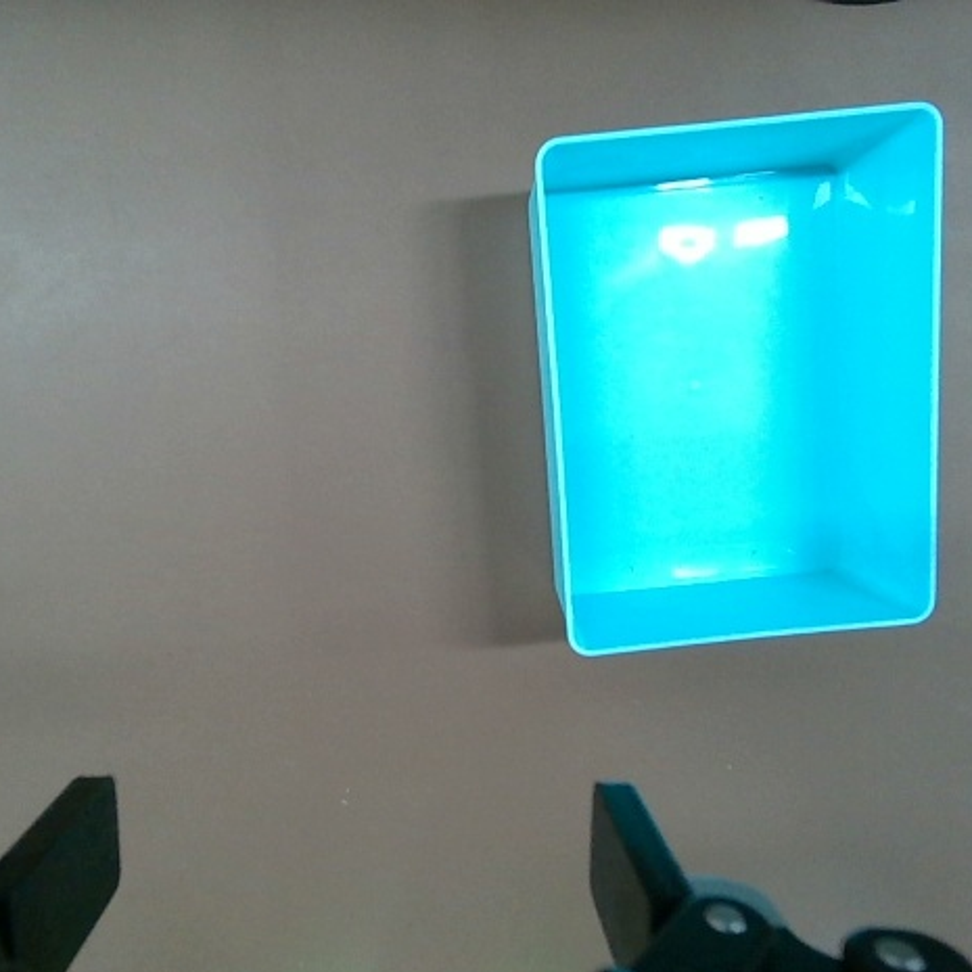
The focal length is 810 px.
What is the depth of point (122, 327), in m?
0.587
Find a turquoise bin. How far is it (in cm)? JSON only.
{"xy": [738, 272], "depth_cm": 58.4}
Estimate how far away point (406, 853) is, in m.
0.663
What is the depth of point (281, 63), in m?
0.556
